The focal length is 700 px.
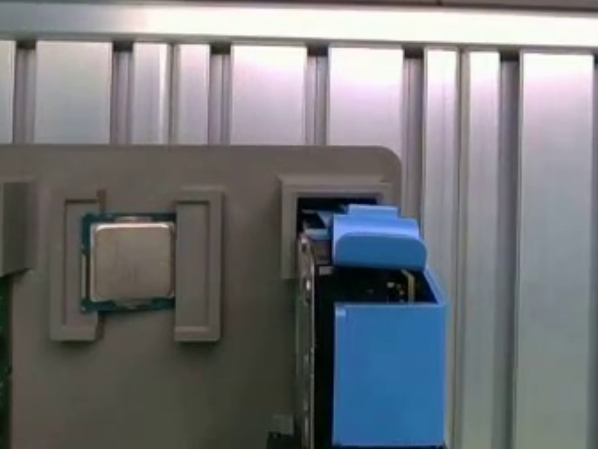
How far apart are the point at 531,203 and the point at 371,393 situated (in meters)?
0.18

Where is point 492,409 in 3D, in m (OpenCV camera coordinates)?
(0.080, 0.075, 0.293)

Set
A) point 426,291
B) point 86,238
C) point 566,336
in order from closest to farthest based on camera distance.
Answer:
point 426,291, point 86,238, point 566,336

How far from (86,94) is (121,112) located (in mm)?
16

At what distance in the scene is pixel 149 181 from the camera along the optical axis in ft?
0.91

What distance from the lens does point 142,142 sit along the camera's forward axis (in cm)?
28.3

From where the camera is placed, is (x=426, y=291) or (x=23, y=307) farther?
(x=23, y=307)

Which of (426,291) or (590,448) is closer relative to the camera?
(426,291)

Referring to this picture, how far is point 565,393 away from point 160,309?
169mm

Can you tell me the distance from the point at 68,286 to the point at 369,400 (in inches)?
6.98

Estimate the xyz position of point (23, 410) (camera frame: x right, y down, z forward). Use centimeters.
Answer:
(-10.8, 7.3, 28.5)

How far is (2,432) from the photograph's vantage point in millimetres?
280

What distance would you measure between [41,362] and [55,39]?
0.13 meters

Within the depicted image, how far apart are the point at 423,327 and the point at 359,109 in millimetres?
171

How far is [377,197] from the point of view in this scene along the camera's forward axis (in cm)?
26.7

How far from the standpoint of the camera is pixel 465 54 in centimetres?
28.4

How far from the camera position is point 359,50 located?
28.3 cm

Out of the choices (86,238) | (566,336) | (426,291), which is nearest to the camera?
(426,291)

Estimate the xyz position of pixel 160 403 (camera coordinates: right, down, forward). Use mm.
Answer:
(-54, 70, 285)

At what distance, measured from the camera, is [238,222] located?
27.9 cm

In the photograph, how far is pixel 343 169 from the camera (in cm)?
27.7

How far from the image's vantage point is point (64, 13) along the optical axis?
28.0 centimetres

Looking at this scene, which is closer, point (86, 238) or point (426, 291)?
point (426, 291)
